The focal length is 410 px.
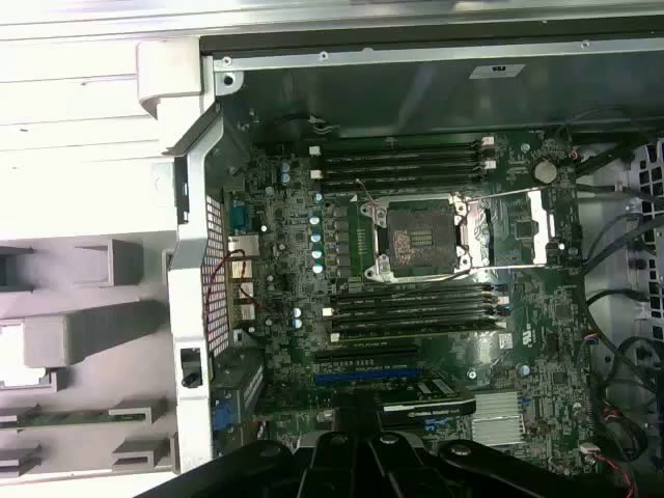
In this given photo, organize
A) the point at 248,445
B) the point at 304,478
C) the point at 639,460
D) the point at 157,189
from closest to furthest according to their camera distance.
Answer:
the point at 304,478, the point at 248,445, the point at 157,189, the point at 639,460

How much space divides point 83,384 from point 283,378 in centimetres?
17.9

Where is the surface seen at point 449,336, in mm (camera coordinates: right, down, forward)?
(103, 72, 358)

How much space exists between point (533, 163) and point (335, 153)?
17.8cm

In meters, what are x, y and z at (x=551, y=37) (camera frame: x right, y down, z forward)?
(0.116, -0.114, 0.214)

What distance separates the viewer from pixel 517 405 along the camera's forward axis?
1.152 ft

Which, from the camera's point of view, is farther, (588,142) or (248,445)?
(588,142)

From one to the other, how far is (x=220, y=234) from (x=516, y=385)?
28.2cm

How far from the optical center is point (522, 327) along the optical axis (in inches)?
14.14

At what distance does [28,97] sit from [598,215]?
1.771 ft

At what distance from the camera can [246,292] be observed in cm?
34.0

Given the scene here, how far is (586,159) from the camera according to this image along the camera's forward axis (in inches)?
14.87

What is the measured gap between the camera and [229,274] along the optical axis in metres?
0.329

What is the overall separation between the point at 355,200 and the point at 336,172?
0.096 feet

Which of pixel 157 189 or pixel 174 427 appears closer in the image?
pixel 157 189

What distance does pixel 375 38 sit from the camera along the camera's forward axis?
212 mm

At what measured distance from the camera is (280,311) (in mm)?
354

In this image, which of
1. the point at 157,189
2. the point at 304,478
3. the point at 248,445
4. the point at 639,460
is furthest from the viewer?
the point at 639,460

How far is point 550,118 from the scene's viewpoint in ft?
1.141

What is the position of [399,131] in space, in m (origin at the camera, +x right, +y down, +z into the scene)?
(0.060, -0.108, 0.359)

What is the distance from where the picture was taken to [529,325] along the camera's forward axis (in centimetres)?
35.9

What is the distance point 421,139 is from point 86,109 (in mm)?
308

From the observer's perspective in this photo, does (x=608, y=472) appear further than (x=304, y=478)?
Yes
